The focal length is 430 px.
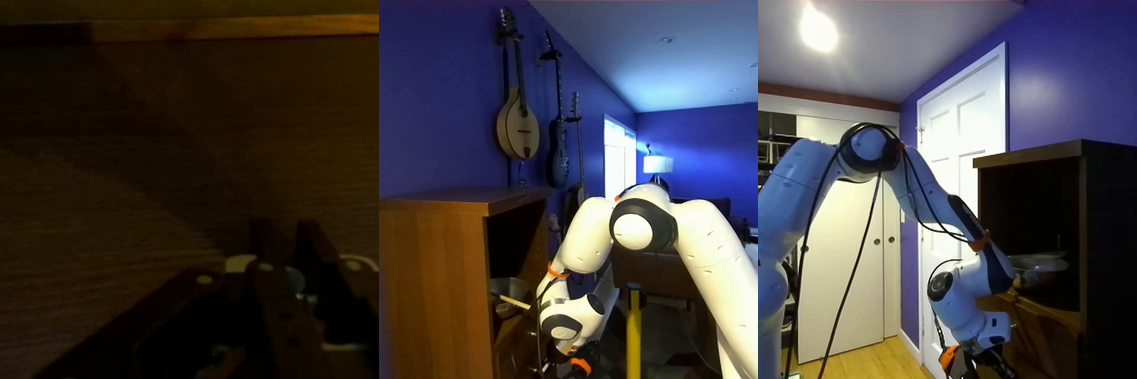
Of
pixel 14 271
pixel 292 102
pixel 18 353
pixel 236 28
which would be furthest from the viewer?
pixel 236 28

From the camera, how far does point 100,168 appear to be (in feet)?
0.697

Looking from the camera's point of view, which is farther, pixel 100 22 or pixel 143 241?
pixel 100 22

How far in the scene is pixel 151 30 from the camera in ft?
0.877

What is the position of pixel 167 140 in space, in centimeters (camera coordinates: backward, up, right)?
(-22.1, 2.5, -1.1)

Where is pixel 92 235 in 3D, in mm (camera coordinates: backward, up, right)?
(-188, -20, -42)

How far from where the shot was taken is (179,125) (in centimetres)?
22.7

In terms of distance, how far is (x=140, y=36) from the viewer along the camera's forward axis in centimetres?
27.0

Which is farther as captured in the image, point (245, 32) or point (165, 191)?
point (245, 32)

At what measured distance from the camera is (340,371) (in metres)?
0.086

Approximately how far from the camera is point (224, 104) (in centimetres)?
23.4

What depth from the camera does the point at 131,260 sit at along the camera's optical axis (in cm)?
18.0

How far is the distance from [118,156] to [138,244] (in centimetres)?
5.3

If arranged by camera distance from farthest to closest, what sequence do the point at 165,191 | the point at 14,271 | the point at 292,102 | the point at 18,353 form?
1. the point at 292,102
2. the point at 165,191
3. the point at 14,271
4. the point at 18,353

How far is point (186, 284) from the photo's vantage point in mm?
117

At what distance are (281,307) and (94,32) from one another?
22.5 cm

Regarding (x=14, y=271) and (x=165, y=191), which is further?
(x=165, y=191)

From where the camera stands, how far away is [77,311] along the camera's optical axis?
16.7 cm

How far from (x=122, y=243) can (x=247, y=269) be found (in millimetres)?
73

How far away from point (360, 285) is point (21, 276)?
131 millimetres

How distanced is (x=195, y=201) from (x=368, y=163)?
3.33 inches

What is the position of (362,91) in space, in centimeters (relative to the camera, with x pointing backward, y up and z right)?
(-23.3, 5.3, 9.4)

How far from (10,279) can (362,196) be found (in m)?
0.154
